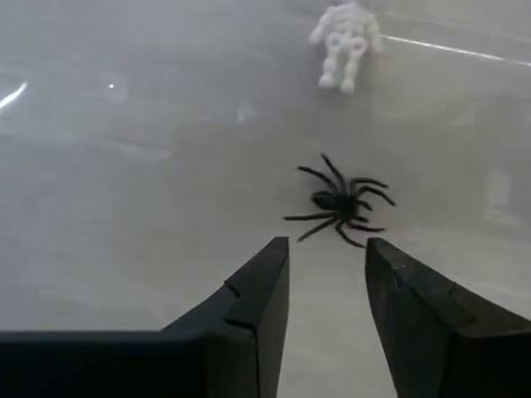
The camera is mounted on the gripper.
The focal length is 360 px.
Question: What is the fingertip distance to the white skeleton (cm)? Format: JSON
Answer: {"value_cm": 7.0}

Question: Current distance from fingertips to the black spider (cm)? Format: JSON
Answer: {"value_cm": 2.4}

